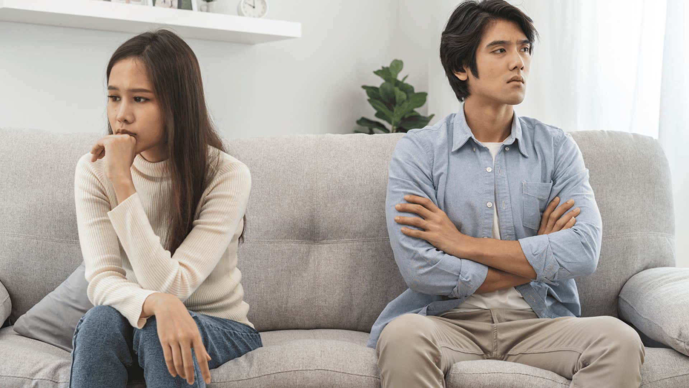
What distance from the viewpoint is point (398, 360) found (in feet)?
4.65

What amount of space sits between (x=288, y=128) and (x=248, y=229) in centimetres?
185

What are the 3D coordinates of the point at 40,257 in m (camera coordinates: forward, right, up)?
(1.85, -0.89, -0.19)

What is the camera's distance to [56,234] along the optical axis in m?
1.87

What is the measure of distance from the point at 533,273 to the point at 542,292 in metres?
0.12

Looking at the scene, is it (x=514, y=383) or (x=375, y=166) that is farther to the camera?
(x=375, y=166)

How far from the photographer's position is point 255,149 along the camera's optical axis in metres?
2.02

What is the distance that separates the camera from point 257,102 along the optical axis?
11.9ft

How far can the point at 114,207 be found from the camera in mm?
1513

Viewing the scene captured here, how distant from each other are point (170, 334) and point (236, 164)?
0.49m

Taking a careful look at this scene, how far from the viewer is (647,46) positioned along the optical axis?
7.96 ft

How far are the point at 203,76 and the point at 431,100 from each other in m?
1.33

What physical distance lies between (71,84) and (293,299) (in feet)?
6.07

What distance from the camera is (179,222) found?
1490 millimetres

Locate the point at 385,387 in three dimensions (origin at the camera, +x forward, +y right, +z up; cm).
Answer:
(143, 9, -44)

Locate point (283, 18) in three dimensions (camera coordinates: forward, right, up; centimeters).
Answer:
(366, -35, 102)

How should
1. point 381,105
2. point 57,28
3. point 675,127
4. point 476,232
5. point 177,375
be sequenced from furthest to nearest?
point 381,105
point 57,28
point 675,127
point 476,232
point 177,375

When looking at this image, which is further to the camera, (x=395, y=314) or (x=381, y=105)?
(x=381, y=105)

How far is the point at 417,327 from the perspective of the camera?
1479 millimetres

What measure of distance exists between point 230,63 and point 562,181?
224 cm

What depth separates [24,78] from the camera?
9.68 ft

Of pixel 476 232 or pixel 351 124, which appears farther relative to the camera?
pixel 351 124

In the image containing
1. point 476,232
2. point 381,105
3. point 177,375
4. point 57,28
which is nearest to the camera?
point 177,375
